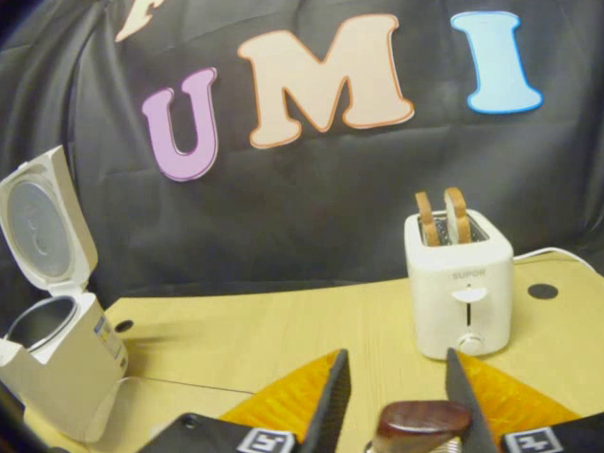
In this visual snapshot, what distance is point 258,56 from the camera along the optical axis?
0.63m

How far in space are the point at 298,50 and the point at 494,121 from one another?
48.5 centimetres

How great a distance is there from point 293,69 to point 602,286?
81.9 cm

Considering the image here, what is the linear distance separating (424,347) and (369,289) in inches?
9.81

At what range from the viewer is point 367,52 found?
57.2 cm

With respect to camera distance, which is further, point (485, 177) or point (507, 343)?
point (485, 177)

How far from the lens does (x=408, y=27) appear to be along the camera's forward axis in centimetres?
53.9

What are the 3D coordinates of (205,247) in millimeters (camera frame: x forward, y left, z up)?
(824, 272, -61)

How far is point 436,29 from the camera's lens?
525mm

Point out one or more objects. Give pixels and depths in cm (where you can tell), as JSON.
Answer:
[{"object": "dark wooden spoon", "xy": [422, 442]}, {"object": "white toaster", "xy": [459, 281], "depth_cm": 29.0}]

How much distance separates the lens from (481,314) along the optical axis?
11.52 inches

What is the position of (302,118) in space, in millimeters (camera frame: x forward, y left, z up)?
(649, 12, 271)

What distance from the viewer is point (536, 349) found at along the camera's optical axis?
0.28m

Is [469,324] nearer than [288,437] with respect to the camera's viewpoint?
No

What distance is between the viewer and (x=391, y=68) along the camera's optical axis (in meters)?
0.57

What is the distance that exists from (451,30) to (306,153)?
482mm

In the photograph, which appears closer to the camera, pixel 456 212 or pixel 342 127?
pixel 456 212

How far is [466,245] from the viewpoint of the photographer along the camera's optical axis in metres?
0.31
